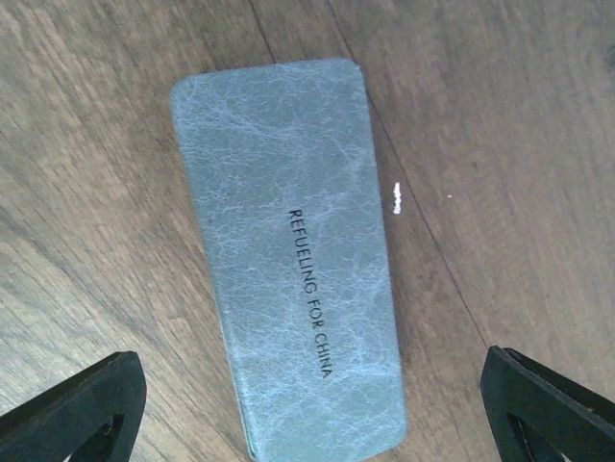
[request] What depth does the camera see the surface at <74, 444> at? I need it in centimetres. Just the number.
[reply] 6.9
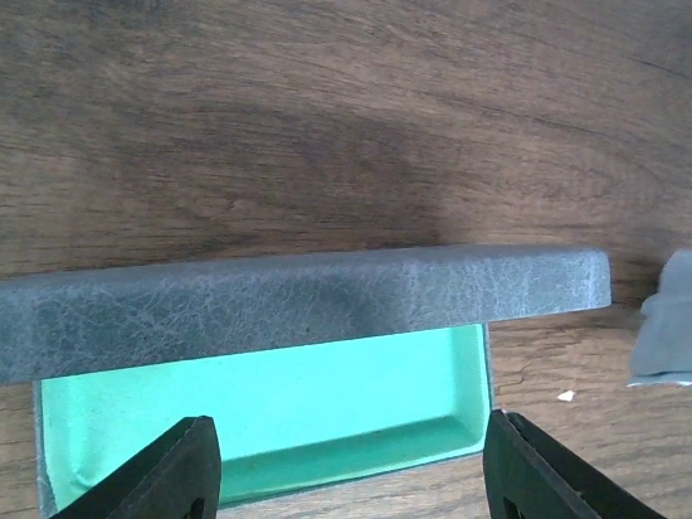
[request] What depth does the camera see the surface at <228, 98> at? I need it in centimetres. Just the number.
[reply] 18.7
